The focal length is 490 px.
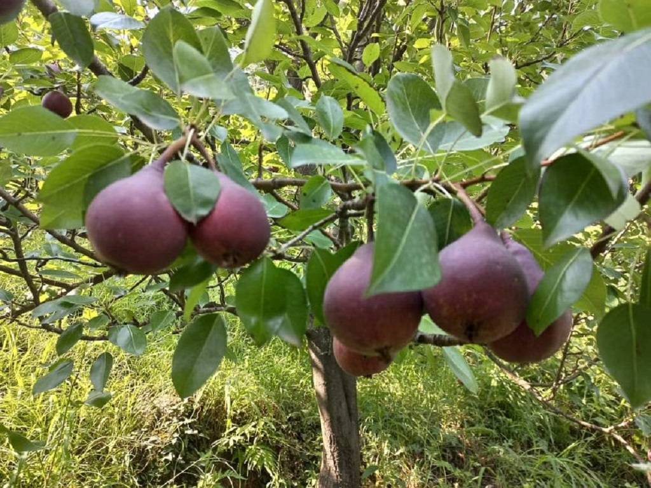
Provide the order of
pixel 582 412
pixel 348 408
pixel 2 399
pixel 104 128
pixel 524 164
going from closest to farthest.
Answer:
pixel 524 164 → pixel 104 128 → pixel 348 408 → pixel 2 399 → pixel 582 412

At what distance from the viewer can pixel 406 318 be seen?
0.43m

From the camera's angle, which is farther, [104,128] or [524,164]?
[104,128]

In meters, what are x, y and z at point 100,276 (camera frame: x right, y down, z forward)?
(-0.60, 0.09, 1.32)

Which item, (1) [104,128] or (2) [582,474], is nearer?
(1) [104,128]

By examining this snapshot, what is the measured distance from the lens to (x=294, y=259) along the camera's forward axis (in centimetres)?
115

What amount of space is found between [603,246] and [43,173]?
174cm

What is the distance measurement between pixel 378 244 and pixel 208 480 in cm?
219

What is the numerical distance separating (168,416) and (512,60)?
91.5 inches

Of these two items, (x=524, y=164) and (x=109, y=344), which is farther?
(x=109, y=344)

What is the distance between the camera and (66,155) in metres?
1.30

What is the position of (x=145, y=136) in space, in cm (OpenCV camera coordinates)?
(-36, -21, 98)

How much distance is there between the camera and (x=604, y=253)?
164 cm

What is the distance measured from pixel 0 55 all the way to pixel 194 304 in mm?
1238

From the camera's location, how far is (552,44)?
2.04m

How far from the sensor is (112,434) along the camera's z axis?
2385 millimetres

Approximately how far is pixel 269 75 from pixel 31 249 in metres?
2.51

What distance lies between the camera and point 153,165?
0.48 meters

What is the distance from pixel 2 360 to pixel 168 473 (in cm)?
116

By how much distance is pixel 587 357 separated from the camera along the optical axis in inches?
101

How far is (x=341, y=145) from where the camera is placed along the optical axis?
5.49ft

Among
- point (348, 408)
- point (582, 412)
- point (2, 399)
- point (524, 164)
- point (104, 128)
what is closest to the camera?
point (524, 164)

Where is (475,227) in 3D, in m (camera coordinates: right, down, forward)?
(0.14, -0.02, 0.47)
